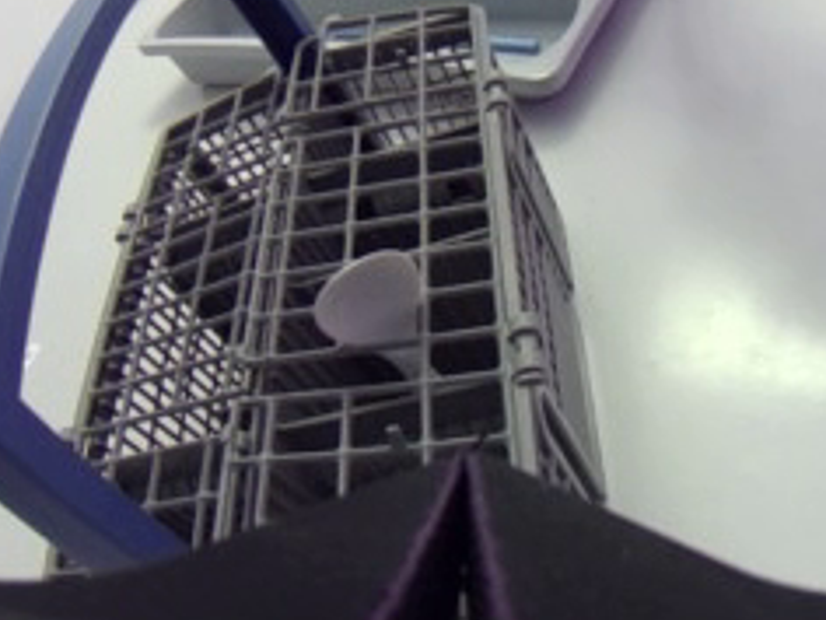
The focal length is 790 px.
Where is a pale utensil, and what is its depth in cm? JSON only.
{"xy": [376, 302], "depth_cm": 21.1}
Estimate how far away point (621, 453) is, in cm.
29.1
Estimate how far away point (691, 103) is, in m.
0.393
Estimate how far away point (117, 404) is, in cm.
23.6
